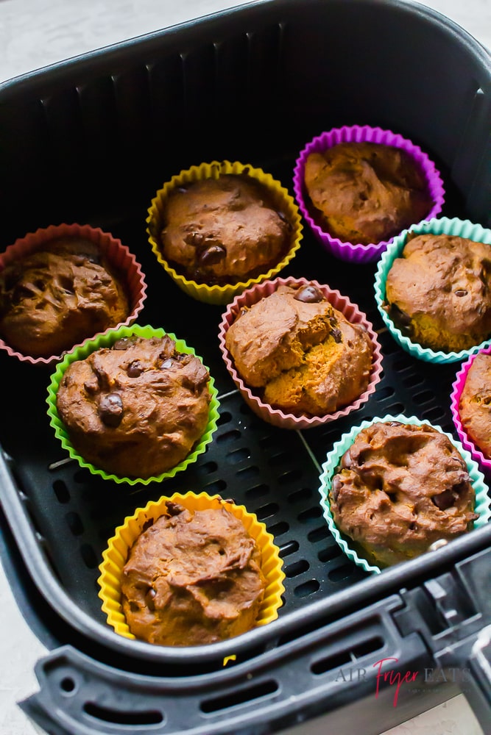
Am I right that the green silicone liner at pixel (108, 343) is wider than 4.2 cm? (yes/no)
yes
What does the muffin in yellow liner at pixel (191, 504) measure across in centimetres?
It's about 6.8 cm across.
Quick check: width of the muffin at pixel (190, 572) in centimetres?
It's about 6.8 cm across.
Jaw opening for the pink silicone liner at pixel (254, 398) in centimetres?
roughly 6.9 cm
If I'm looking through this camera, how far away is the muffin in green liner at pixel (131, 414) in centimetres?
40.6 cm or so.
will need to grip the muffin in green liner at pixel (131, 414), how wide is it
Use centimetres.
The muffin in green liner at pixel (131, 414): about 6.9 cm.
